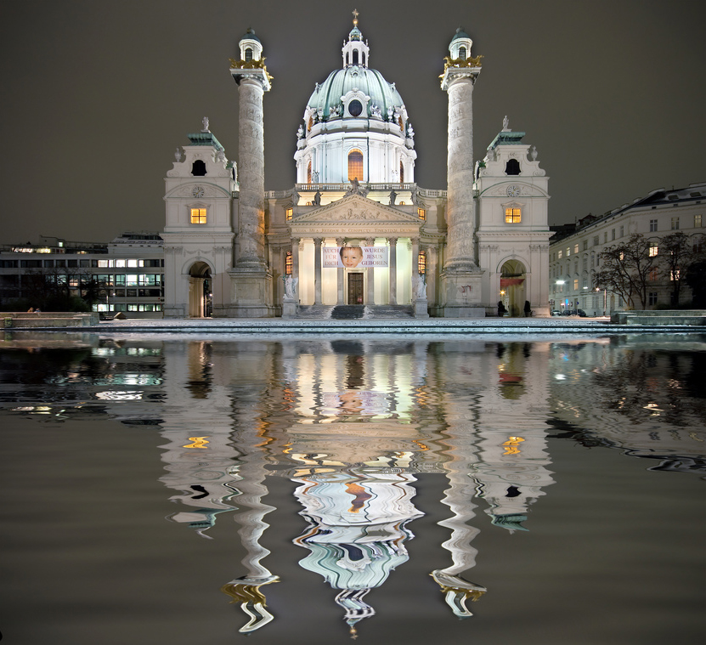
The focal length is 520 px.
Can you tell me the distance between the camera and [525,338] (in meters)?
23.8

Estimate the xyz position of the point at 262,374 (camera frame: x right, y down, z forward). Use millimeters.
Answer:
(-1899, 1083, 10797)

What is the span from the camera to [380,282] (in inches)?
2298

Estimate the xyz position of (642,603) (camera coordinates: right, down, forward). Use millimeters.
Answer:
(1251, 1215, 2232)

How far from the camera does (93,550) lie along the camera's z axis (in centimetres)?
278

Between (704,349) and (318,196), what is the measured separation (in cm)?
4206

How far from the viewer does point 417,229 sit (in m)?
51.6

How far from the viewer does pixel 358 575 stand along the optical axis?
244 centimetres

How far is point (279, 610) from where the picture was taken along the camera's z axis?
84.8 inches

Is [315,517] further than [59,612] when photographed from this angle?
Yes

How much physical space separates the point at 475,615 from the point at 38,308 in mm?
45818

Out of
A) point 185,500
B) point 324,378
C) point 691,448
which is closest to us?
point 185,500

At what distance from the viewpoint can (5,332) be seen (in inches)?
1187

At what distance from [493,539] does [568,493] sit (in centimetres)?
109

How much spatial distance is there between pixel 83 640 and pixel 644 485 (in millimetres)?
3661

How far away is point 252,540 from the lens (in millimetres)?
2842

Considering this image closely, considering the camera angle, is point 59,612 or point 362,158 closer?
point 59,612

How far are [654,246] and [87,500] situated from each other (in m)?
71.4

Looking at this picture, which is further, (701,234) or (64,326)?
(701,234)

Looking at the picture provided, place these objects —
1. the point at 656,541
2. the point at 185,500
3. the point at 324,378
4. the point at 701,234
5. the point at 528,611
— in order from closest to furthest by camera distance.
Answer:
the point at 528,611
the point at 656,541
the point at 185,500
the point at 324,378
the point at 701,234

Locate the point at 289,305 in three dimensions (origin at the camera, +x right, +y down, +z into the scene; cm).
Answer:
(-556, -148, 4509)

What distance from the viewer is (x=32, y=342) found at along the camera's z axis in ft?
71.3

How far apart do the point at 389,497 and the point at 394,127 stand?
74.6m
